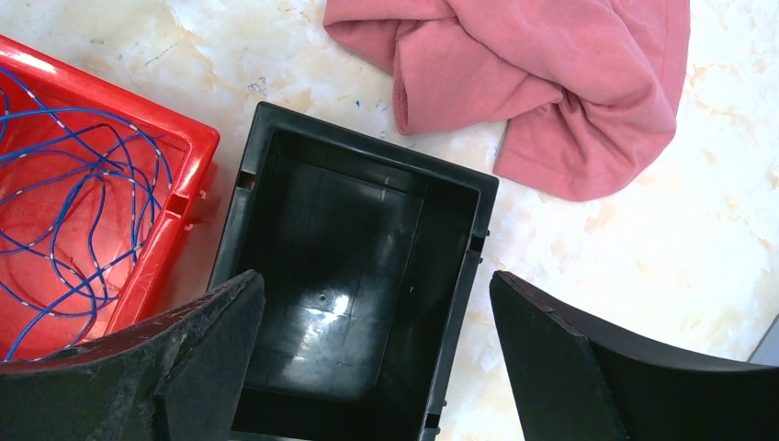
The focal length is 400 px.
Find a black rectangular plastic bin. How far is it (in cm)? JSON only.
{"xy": [358, 218], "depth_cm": 25.8}
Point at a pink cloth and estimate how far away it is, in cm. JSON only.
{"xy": [563, 66], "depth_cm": 24.1}
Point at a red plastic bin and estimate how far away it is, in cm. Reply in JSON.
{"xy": [63, 86], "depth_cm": 15.0}
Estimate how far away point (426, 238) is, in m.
0.247
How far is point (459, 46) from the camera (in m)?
0.223
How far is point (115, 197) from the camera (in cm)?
22.1
